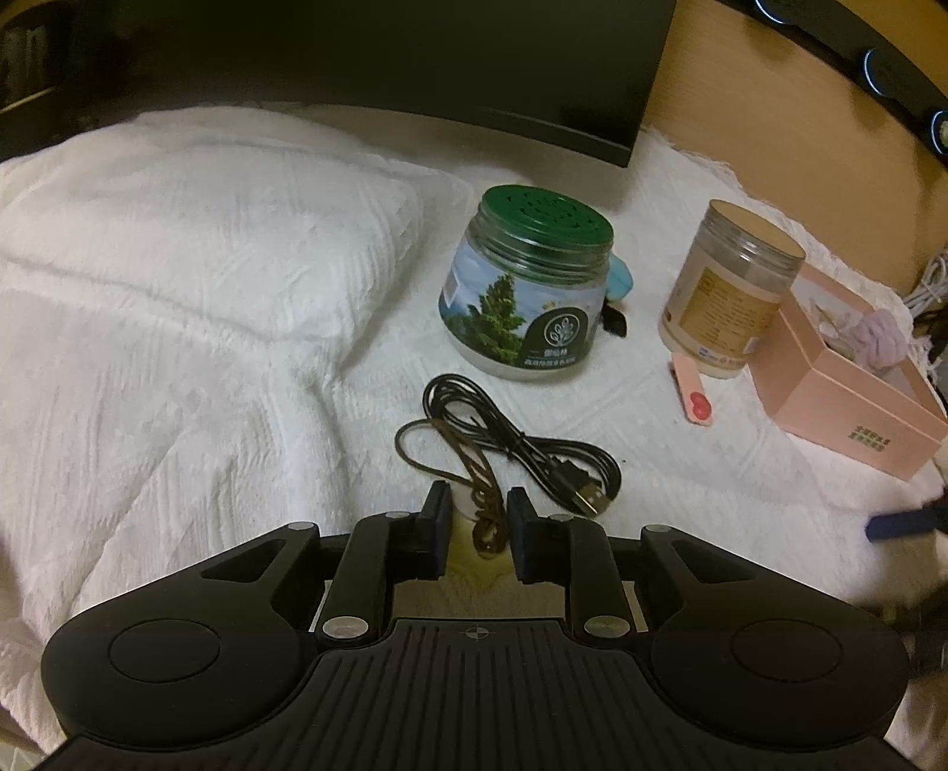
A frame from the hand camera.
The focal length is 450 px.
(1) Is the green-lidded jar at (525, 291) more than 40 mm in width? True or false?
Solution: true
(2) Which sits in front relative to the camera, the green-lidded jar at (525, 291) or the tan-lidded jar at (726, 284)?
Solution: the green-lidded jar
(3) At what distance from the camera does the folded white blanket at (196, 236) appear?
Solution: 221 mm
